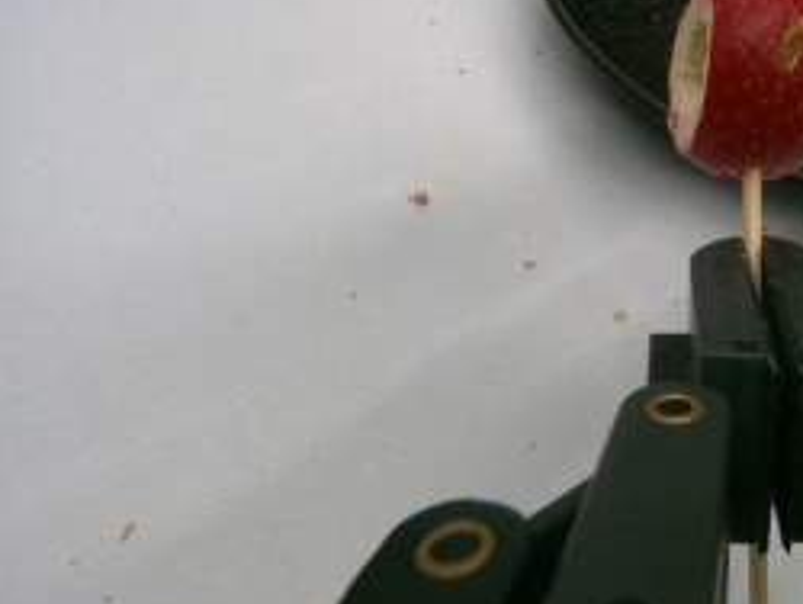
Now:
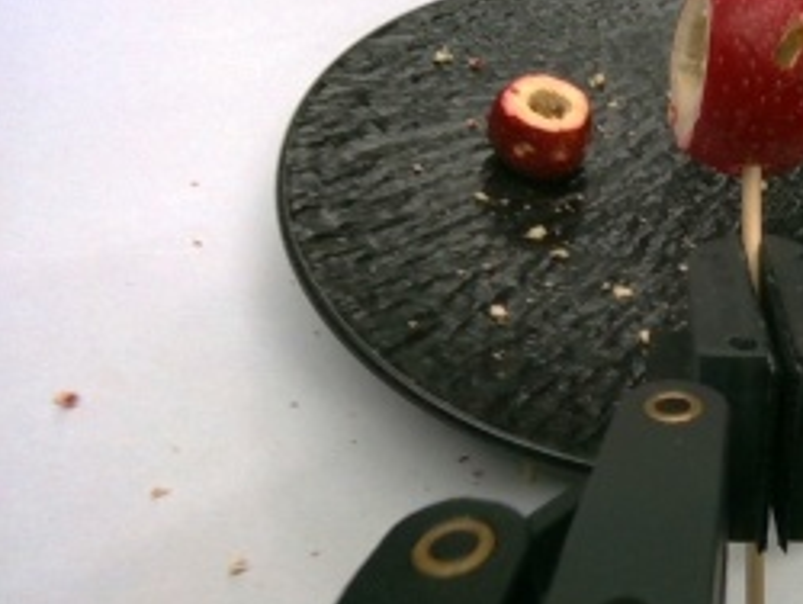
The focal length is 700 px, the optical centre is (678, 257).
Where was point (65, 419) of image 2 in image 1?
[425, 213]
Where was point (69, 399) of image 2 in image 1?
[423, 197]
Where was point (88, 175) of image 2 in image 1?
[336, 18]
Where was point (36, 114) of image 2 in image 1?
out of view
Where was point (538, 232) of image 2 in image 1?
hidden
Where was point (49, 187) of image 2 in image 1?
[310, 30]
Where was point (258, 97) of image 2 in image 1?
out of view
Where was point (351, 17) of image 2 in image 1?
out of view
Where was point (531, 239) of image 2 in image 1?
hidden
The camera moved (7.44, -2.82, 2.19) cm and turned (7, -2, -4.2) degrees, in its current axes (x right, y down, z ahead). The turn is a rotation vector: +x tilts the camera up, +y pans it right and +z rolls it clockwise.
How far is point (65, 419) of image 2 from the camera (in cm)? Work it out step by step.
Match in image 1: (425, 213)
Lens distortion: small
Corrected for the turn = (425, 213) rotated by (-7, 2, 4.2) degrees = (453, 281)
Parallax in x = 453 - 65 = 388 px
Pixels from centre = 453 - 678 = -225 px
Depth = (focal length * move right - pixels from centre * move ahead) / parallax = (700 * 7.44 - (-225) * 2.19) / 388 = (5208 - (-492.75)) / 388 = 5700.75 / 388 = 14.7 cm
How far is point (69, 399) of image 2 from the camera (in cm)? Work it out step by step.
Match in image 1: (423, 197)
Lens distortion: small
Corrected for the turn = (423, 197) rotated by (-7, 2, 4.2) degrees = (453, 265)
Parallax in x = 453 - 69 = 384 px
Pixels from centre = 453 - 678 = -225 px
Depth = (focal length * move right - pixels from centre * move ahead) / parallax = (700 * 7.44 - (-225) * 2.19) / 384 = (5208 - (-492.75)) / 384 = 5700.75 / 384 = 14.8 cm
